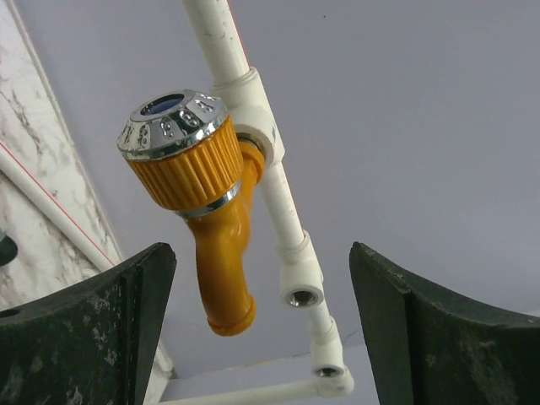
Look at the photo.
Question: Work out how far the surface at (526,270) is from the camera's viewpoint. Use a full sentence.
Answer: The distance between the lens and the surface at (526,270) is 61.1 cm.

Question: How far apart are the surface at (235,94) and the surface at (50,315) in real space, point to point? Use a full sentence.
Answer: The distance from the surface at (235,94) to the surface at (50,315) is 15.7 cm.

Question: So how far away from us is the surface at (293,282) in this picture? Use a full sentence.
Answer: The distance from the camera to the surface at (293,282) is 28.2 cm.

Question: i need the depth for the surface at (215,218)
Use a full sentence.
Answer: The distance from the camera to the surface at (215,218) is 12.1 cm.

Question: Find the real distance, not the image one, between the surface at (293,282) and the surface at (421,347). Use a full sentence.
Answer: The segment joining the surface at (293,282) and the surface at (421,347) has a length of 21.2 cm.

Question: What's the z-distance of the surface at (235,94) from the camera? Use a full sentence.
Answer: Relative to the camera, the surface at (235,94) sits at a depth of 19.5 cm.

Question: In three-dimensional space, how far apart are the surface at (526,232) and the surface at (215,218)? Use a full sentence.
Answer: The surface at (215,218) lies at a distance from the surface at (526,232) of about 66.9 cm.

